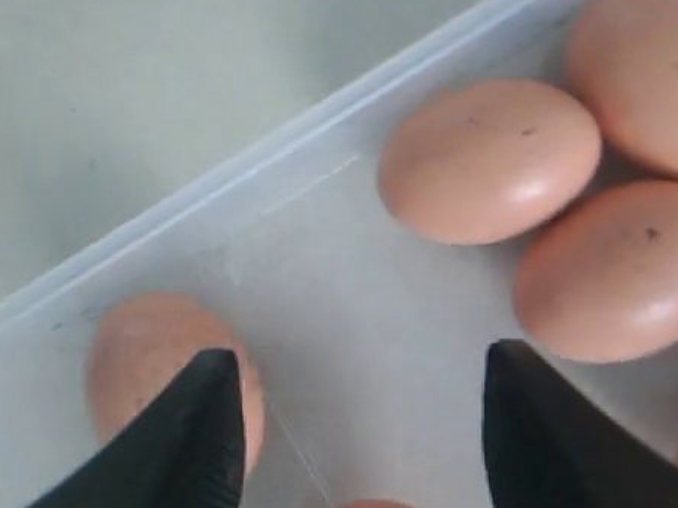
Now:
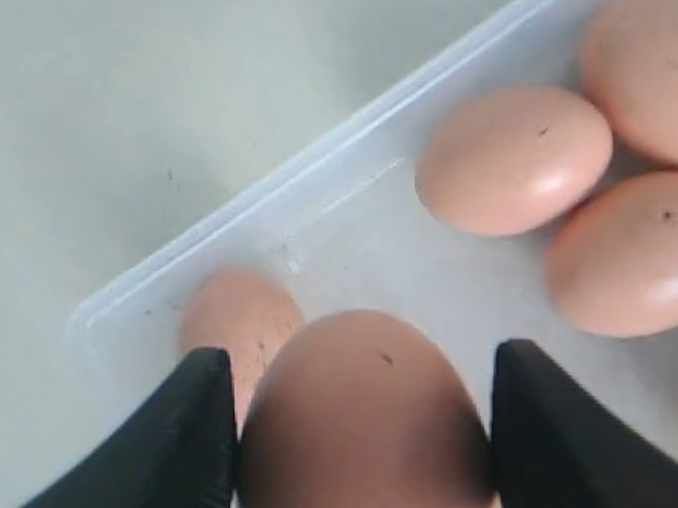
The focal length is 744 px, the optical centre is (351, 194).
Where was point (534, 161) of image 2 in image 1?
[517, 164]
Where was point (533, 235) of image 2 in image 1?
[506, 244]
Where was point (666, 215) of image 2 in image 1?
[654, 229]
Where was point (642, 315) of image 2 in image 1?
[628, 339]
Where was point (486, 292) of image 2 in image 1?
[449, 306]
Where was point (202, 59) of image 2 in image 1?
[136, 36]
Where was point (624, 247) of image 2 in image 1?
[611, 263]
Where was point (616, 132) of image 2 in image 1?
[607, 136]
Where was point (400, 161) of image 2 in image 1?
[359, 159]
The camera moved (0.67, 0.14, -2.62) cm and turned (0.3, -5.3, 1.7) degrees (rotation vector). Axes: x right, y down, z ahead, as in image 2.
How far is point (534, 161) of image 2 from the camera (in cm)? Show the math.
Same point in image 1: (517, 164)
Lens distortion: small
Corrected for the turn = (517, 164) rotated by (-0.3, 5.3, -1.7) degrees = (590, 161)
Disparity in x = 590 - 534 = 56 px
Pixels from centre = 590 - 351 = 239 px
Depth = (focal length * move right - pixels from centre * move ahead) / disparity = (744 * 0.67 - 239 * (-2.62)) / 56 = (498.48 - (-626.18)) / 56 = 1124.66 / 56 = 20.1 cm
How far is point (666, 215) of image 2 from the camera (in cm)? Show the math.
Same point in image 1: (654, 229)
Lens distortion: small
Corrected for the turn = (654, 229) rotated by (-0.3, 5.3, -1.7) degrees = (739, 224)
Disparity in x = 739 - 666 = 73 px
Pixels from centre = 739 - 351 = 388 px
Depth = (focal length * move right - pixels from centre * move ahead) / disparity = (744 * 0.67 - 388 * (-2.62)) / 73 = (498.48 - (-1016.56)) / 73 = 1515.04 / 73 = 20.8 cm
